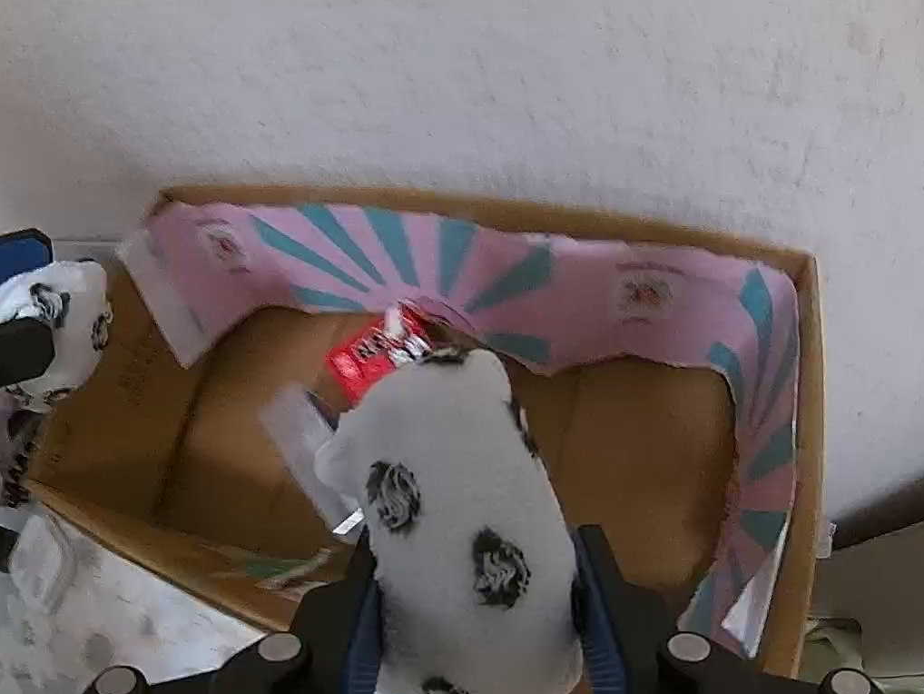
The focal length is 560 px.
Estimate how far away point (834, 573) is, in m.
0.398
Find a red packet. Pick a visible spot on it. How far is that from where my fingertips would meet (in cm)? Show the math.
Where the fingertips would meet: at (479, 551), depth ≈ 12.9 cm
Red packet: at (395, 341), depth ≈ 25.8 cm
Forward = object depth - fingertip depth = 25.8 - 12.9 = 12.9 cm
Right of the fingertips ≈ -3.8 cm
Down from the fingertips ≈ -6.3 cm
Total distance = √(forward² + right² + down²) = √(12.9² + (-3.8)² + (-6.3)²) = 14.9 cm
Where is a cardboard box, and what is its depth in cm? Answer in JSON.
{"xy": [158, 460], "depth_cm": 27.4}
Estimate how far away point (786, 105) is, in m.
0.149
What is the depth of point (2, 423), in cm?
31.1
